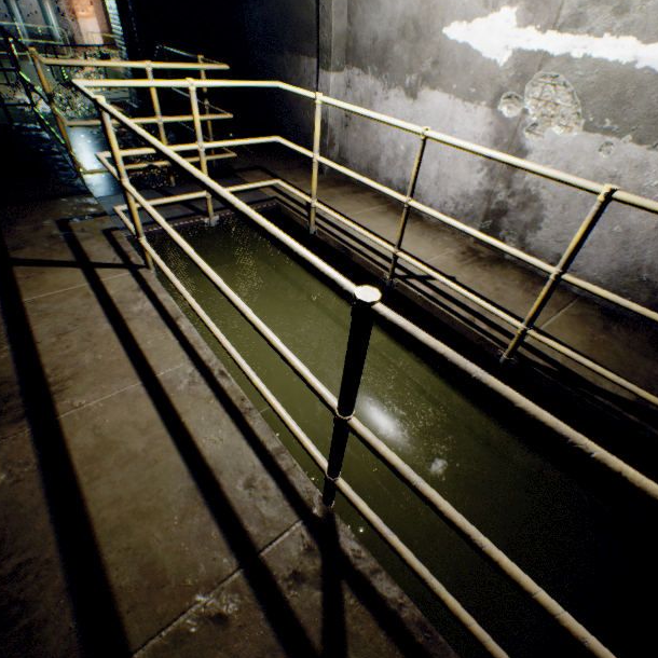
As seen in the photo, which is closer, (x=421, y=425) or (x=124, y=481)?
(x=124, y=481)

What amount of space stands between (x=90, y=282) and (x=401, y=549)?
9.72 ft

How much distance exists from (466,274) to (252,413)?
2535 mm

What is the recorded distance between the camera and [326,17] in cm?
415

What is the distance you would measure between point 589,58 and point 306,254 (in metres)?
3.24

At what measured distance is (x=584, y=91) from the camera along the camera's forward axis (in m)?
2.76

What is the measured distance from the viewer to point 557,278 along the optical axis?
2.13 m

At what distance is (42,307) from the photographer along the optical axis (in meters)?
2.57

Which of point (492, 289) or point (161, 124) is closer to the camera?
point (492, 289)

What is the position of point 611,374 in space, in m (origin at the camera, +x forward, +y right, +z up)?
(2.13, 1.78, -0.29)

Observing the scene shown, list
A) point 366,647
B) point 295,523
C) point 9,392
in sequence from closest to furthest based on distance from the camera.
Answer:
point 366,647
point 295,523
point 9,392

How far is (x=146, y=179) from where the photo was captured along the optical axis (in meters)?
7.13

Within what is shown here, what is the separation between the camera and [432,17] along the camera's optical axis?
343 centimetres

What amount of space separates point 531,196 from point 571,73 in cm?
96

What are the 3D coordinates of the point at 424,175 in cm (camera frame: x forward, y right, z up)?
(419, 116, 186)

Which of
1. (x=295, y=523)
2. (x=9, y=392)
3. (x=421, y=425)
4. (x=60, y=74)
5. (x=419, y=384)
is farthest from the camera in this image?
(x=60, y=74)

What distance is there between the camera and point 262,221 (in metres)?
1.16

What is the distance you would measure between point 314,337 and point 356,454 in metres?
1.51

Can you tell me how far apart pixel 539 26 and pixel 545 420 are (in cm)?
365

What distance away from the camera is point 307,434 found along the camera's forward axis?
10.1 ft

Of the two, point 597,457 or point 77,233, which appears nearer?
point 597,457

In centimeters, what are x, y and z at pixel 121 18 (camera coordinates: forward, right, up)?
(813, -476, 712)

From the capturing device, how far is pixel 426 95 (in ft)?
12.5
